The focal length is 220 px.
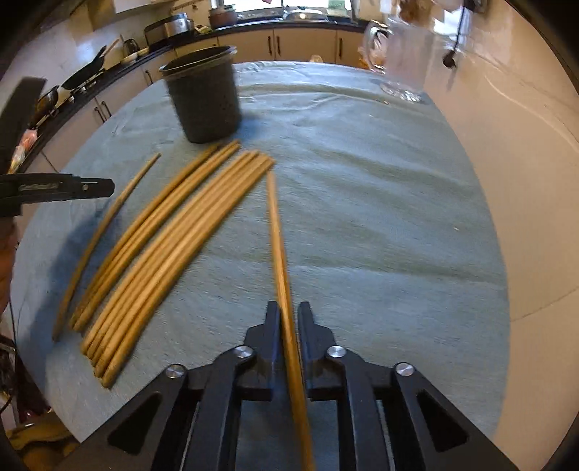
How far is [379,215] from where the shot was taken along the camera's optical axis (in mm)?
158

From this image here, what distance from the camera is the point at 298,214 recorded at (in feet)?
0.528

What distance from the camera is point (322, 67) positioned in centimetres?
34.3

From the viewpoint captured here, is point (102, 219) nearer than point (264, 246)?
No

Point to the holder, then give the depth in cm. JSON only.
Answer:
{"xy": [204, 97], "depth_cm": 16.6}

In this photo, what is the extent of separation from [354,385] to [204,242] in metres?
0.132

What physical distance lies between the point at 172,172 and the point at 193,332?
159 millimetres

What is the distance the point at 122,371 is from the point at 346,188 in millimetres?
221

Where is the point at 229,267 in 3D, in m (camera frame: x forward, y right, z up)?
(0.143, -0.037, -0.012)

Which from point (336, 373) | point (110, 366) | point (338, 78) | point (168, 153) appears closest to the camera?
point (336, 373)

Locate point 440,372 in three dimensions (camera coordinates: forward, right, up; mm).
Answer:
(99, 98, -78)

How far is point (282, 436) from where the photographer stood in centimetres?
9.1

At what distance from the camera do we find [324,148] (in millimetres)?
198

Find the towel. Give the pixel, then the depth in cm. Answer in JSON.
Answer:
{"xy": [380, 217], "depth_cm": 15.7}

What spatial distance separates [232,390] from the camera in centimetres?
6.0

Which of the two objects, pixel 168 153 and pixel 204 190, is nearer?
pixel 204 190

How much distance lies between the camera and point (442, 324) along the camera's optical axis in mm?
115

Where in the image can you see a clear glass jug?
(405, 61)

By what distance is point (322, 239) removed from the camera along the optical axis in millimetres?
150

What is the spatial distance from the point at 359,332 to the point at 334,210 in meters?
0.088
